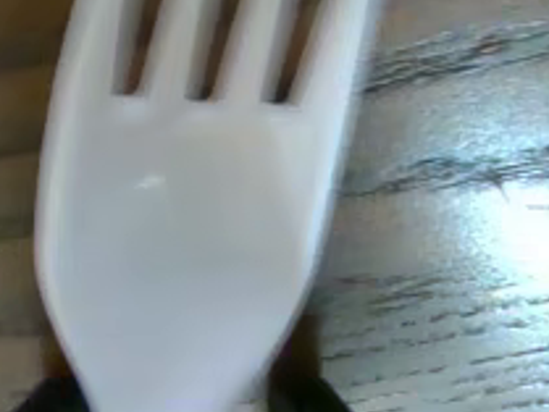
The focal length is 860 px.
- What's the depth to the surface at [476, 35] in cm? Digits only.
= 7.5
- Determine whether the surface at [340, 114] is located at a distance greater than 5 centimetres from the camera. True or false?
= true
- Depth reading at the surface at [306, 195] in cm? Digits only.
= 7.8
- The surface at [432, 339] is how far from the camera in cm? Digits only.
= 9.6
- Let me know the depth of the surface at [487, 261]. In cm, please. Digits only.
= 9.0
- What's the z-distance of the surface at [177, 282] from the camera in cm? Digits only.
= 8.1
